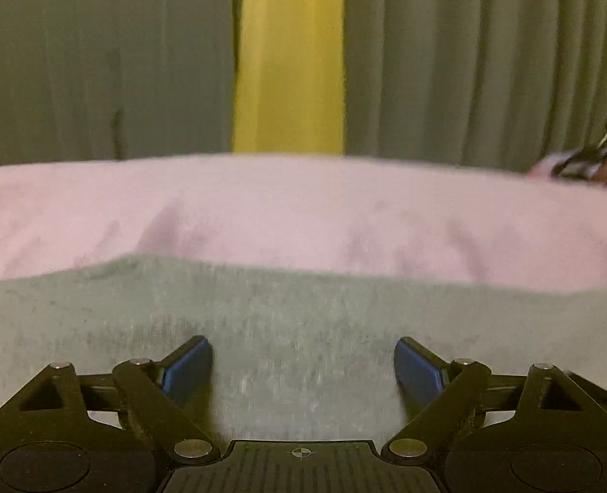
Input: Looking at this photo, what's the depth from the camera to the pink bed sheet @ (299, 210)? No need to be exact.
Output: 279 mm
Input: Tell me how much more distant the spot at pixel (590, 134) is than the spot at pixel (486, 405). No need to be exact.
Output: 1045 mm
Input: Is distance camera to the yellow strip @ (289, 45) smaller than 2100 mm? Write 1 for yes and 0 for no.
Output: 1
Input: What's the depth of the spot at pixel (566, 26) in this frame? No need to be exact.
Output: 884 mm
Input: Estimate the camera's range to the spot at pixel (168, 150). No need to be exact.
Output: 1104 mm
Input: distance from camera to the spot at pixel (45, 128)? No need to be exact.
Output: 1022 mm
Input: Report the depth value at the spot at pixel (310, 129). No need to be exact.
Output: 1025 mm
